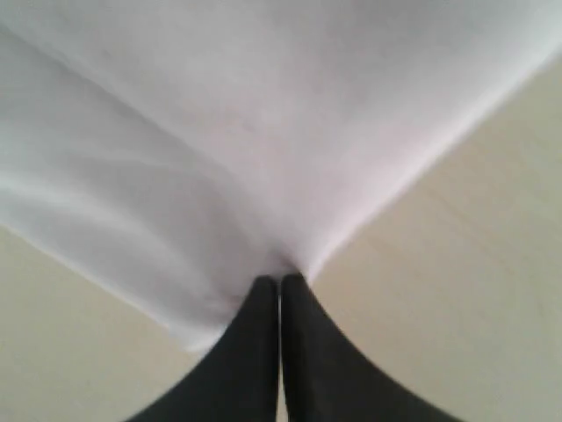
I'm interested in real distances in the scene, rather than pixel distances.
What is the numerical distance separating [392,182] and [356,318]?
1.98 inches

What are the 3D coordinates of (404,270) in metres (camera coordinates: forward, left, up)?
(0.126, -0.036, -0.022)

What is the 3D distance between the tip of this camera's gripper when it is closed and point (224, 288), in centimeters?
2.8

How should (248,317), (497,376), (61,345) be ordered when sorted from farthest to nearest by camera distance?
(61,345) → (497,376) → (248,317)

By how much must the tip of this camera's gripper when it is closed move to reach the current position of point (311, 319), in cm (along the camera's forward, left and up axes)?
(-2.8, -0.5, 0.7)

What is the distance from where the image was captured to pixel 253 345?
0.270 ft

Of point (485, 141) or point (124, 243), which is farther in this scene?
point (124, 243)

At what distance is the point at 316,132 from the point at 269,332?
0.174 feet

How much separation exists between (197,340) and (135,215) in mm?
51

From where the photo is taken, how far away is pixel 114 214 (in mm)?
135

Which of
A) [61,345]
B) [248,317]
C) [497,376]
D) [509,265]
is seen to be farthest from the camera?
[61,345]

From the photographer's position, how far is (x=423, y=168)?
0.110 m

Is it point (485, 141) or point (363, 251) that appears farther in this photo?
point (363, 251)

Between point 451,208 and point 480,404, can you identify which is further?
point 480,404

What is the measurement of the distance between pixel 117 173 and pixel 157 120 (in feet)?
0.072

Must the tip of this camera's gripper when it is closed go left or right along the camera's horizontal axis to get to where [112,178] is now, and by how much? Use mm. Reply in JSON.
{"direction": "left", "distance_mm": 52}

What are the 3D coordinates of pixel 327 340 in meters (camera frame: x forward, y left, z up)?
(0.084, -0.009, -0.028)

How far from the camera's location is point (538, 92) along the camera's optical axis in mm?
94

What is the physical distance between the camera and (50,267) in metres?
0.152

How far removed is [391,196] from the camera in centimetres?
11.5

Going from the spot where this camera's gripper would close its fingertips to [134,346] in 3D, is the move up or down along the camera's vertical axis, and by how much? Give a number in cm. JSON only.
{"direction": "down", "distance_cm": 2.4}

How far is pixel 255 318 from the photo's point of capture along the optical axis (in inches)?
3.64

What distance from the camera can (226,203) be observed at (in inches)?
5.03

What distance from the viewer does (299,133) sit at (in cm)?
11.5

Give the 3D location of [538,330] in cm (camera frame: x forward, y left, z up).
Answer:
(12.8, -7.6, -4.0)

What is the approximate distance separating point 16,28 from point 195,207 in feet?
0.214
